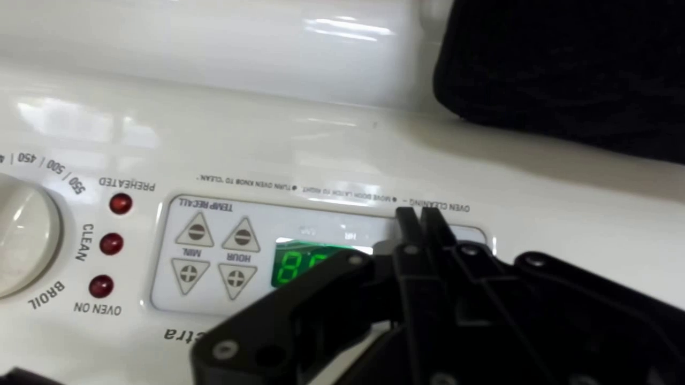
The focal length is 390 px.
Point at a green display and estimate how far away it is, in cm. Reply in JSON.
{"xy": [305, 254], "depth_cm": 17.4}
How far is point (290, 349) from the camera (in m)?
0.086
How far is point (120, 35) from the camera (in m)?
0.276
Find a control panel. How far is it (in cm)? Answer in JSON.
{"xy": [211, 299], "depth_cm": 16.7}
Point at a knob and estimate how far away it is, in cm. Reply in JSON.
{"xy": [24, 235], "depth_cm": 15.6}
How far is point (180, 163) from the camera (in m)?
0.176
